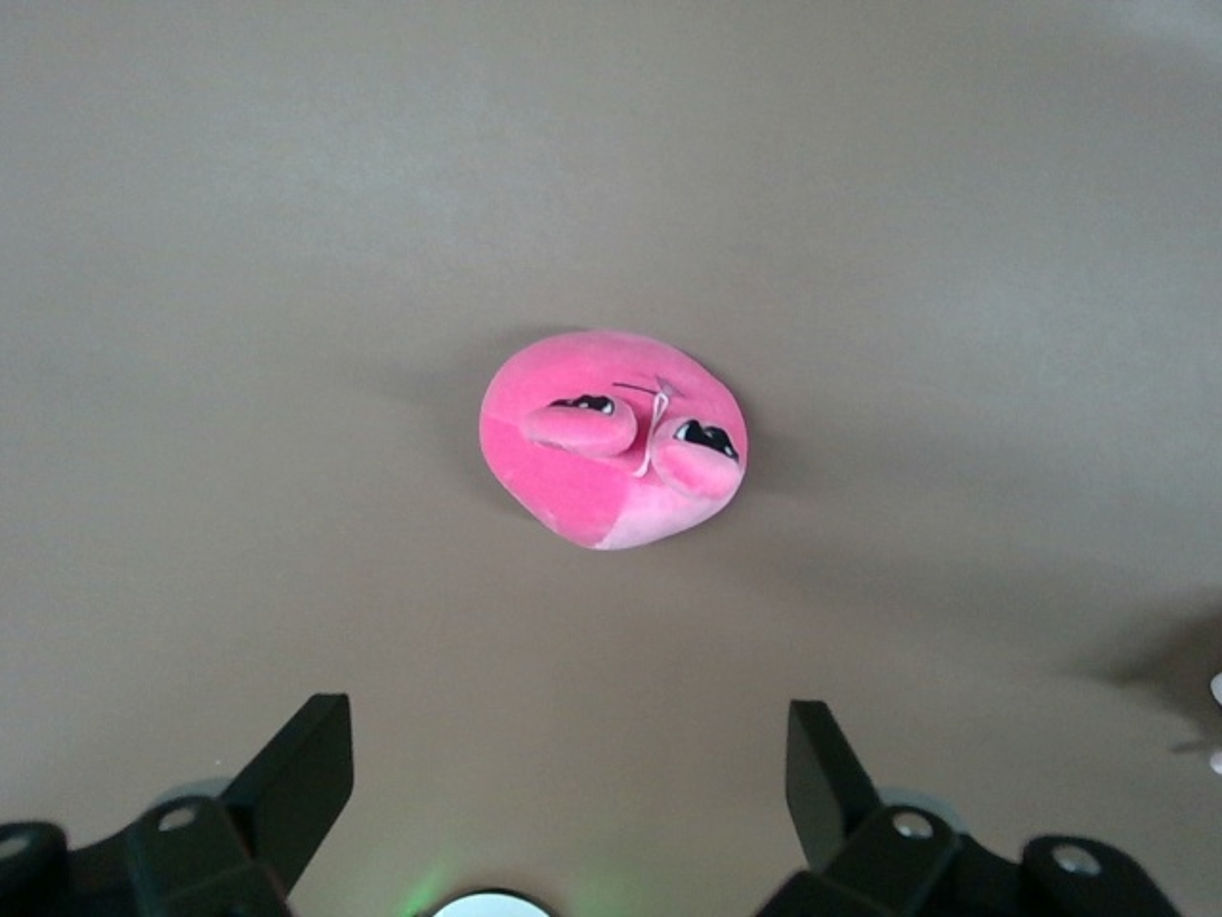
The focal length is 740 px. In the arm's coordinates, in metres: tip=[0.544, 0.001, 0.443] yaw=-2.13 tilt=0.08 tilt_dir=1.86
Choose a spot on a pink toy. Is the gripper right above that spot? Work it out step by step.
Pink toy: pixel (611, 459)
Spot straight below the gripper: (624, 497)
Error right in the picture ≈ -0.006 m
Error up in the picture ≈ 0.025 m
Picture right, in the arm's axes = (cos(yaw), sin(yaw)) = (cos(-2.13), sin(-2.13)) = (-0.531, -0.848)
Picture up, in the arm's axes = (-sin(yaw), cos(yaw)) = (0.848, -0.531)
Move = error right · picture right + error up · picture up = -0.006 · (-0.531, -0.848) + 0.025 · (0.848, -0.531) = (0.024, -0.008) m
Target = tip + move = (0.544, 0.001) + (0.024, -0.008) = (0.568, -0.007) m
Length of the move = √(0.024² + (-0.008)²) = 0.025 m
Lined up (within 0.02 m)? 0.025 ≥ 0.02, so no
